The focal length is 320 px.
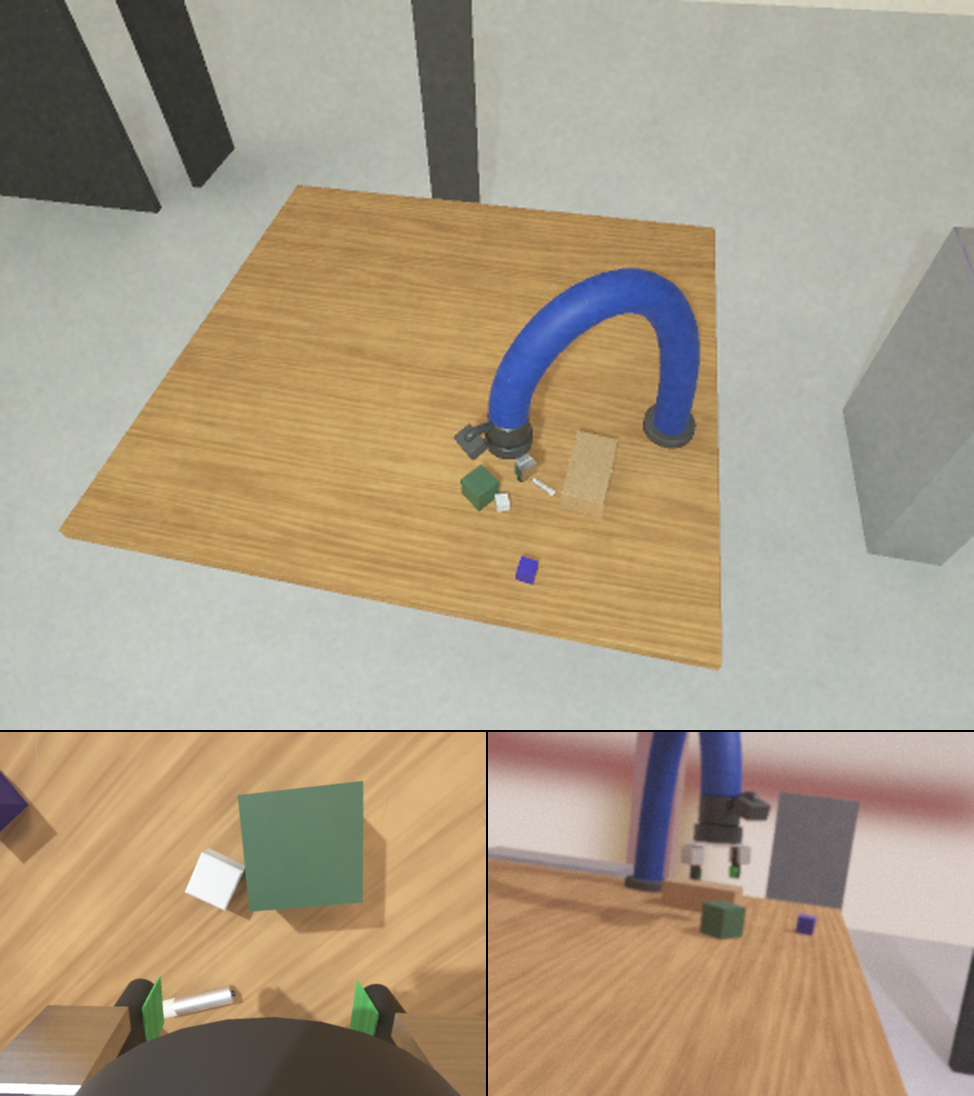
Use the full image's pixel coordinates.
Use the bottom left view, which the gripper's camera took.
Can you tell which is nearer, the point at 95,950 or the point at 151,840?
the point at 151,840

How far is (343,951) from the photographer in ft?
0.592

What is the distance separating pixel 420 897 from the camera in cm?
16.9

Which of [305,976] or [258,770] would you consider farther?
[305,976]

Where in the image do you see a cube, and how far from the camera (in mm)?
(303, 847), 122 mm

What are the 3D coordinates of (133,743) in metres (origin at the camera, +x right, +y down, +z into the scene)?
(-0.053, -0.082, 0.156)

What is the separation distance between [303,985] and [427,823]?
106 millimetres

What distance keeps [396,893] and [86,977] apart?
0.184 meters

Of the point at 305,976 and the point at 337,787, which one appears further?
the point at 305,976

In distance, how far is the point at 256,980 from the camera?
0.190 meters

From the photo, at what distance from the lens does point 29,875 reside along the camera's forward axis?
17.9 centimetres

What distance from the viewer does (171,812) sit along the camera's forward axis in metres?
0.164

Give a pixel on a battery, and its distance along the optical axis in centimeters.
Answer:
(198, 1001), 18.5 centimeters

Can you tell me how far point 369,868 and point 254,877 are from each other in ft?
0.240

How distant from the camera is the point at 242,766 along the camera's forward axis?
0.156 m

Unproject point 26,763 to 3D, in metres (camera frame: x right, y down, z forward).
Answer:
(-0.109, -0.075, 0.162)

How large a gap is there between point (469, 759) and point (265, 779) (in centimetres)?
9.4

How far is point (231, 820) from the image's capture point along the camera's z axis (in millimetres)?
164

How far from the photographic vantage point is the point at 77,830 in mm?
170
